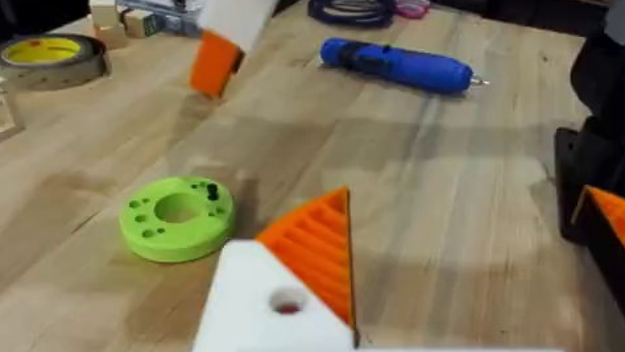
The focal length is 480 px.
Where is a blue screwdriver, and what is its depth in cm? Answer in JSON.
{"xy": [433, 73], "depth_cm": 60.5}
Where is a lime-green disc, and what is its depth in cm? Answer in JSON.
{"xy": [178, 212], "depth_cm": 40.0}
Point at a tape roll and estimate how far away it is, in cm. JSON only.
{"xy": [46, 61], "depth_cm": 57.7}
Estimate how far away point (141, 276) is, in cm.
35.0
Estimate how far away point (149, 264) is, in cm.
35.9
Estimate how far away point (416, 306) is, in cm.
35.2
